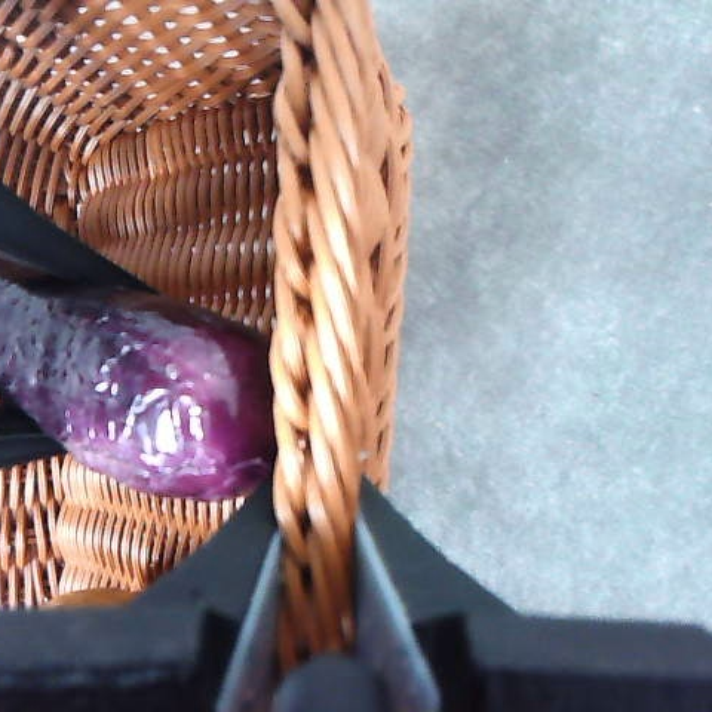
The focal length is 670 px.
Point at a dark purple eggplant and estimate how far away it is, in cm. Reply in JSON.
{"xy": [153, 389], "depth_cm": 10.9}
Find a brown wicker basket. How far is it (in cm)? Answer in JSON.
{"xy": [218, 141], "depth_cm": 20.8}
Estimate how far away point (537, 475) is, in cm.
21.9
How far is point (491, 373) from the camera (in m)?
0.228
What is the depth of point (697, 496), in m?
0.195
